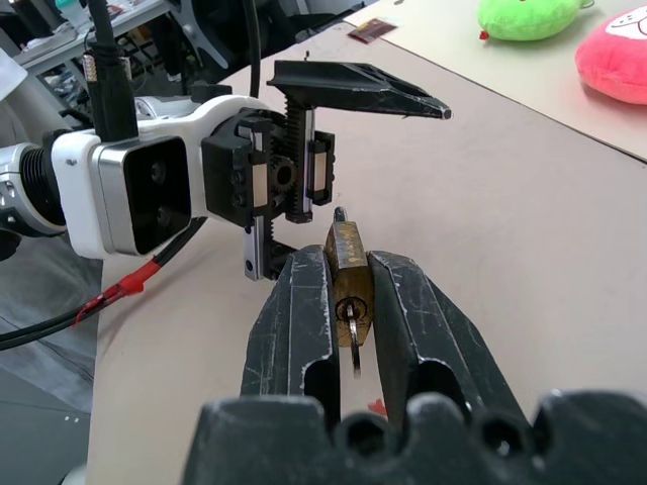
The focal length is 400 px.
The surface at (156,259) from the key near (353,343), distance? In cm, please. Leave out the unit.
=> 28.2
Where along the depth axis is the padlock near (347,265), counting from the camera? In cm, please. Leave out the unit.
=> 9.2
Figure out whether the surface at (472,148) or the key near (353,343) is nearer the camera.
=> key near (353,343)
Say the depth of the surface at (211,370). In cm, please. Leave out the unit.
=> 26.0
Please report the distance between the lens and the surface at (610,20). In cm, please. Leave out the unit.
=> 28.4
